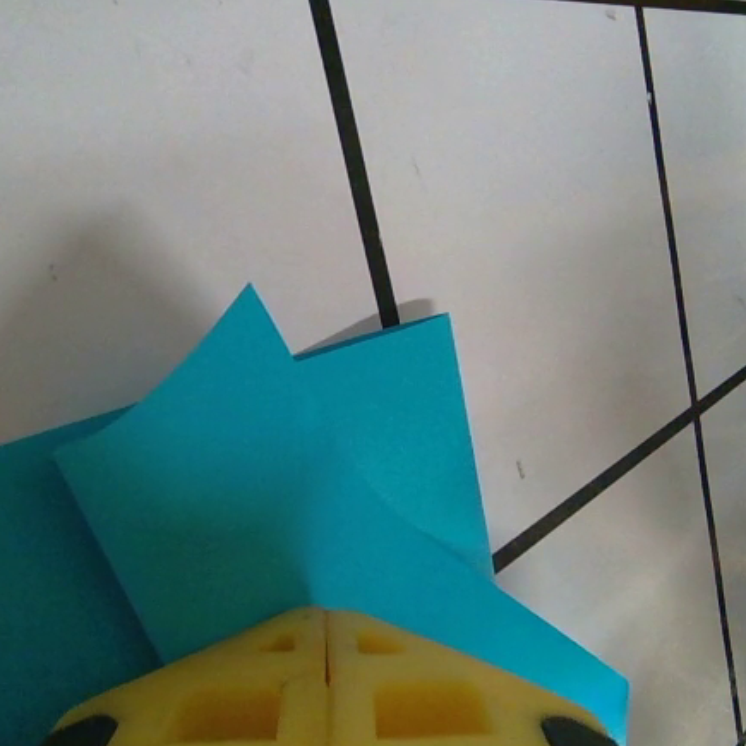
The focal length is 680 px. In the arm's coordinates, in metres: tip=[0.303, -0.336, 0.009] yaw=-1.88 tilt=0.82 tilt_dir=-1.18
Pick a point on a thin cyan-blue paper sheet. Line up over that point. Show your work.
Thin cyan-blue paper sheet: pixel (232, 513)
Going straight down, the gripper lands at: (305, 640)
Error right in the picture ≈ -0.015 m
Error up in the picture ≈ 0.020 m
Picture right, in the arm's axes = (cos(yaw), sin(yaw)) = (cos(-1.88), sin(-1.88)) = (-0.304, -0.953)
Picture up, in the arm's axes = (-sin(yaw), cos(yaw)) = (0.953, -0.304)
Move = error right × picture right + error up × picture up = -0.015 × (-0.304, -0.953) + 0.020 × (0.953, -0.304) = (0.024, 0.008) m
Goal = tip + move = (0.303, -0.336) + (0.024, 0.008) = (0.327, -0.328) m
Length of the move = √(0.024² + 0.008²) = 0.025 m
Lined up before the move (within 0.02 m)? 0.025 ≥ 0.02, so no
